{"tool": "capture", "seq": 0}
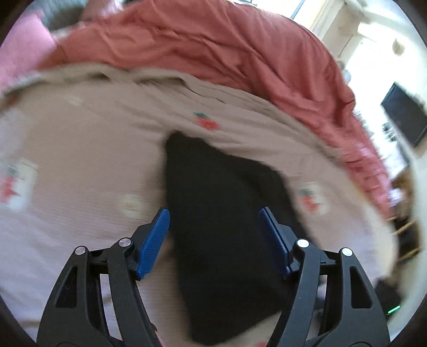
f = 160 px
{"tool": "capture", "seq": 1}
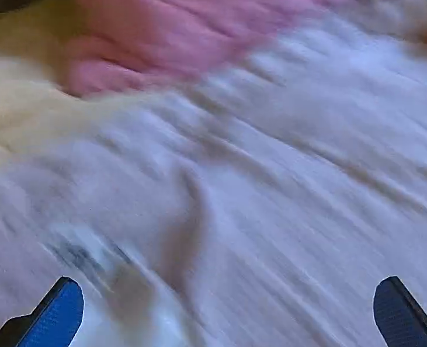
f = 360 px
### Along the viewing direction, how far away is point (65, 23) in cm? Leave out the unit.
26.1

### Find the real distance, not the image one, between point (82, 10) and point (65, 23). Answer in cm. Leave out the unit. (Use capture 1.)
3.2

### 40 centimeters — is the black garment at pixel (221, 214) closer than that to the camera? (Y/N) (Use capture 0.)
Y.

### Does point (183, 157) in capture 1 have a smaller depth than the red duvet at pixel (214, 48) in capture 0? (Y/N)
Y.

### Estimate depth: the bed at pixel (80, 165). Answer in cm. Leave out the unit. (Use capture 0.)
18.0

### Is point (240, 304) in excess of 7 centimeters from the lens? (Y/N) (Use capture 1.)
Y.

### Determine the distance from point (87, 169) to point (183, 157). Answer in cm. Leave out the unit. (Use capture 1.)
5.3

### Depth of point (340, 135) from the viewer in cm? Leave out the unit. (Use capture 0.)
57.6

